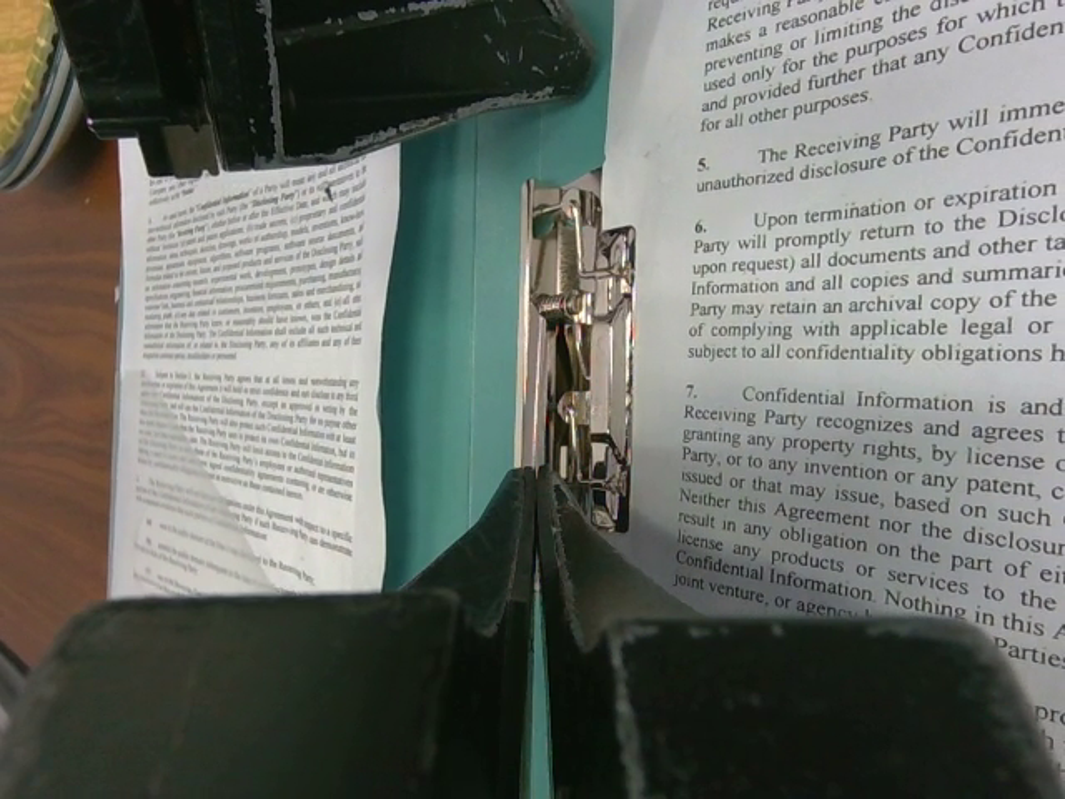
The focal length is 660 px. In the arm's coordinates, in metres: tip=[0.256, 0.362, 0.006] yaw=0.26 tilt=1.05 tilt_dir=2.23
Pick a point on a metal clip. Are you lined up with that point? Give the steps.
Metal clip: at (574, 428)
Where the gripper would land, going straight down: (544, 488)
Offset right in the picture ≈ 0.011 m
Offset up in the picture ≈ 0.013 m
Picture right, in the arm's axes = (cos(yaw), sin(yaw)) = (cos(0.26), sin(0.26)) = (0.966, 0.257)
Picture up, in the arm's axes = (-sin(yaw), cos(yaw)) = (-0.257, 0.966)
Move = offset right · picture right + offset up · picture up = 0.011 · (0.966, 0.257) + 0.013 · (-0.257, 0.966) = (0.007, 0.015) m
Goal = tip + move = (0.256, 0.362) + (0.007, 0.015) = (0.263, 0.377) m
Distance to move = √(0.007² + 0.015²) = 0.017 m
Lined up (within 0.02 m)? 0.017 < 0.02, so yes
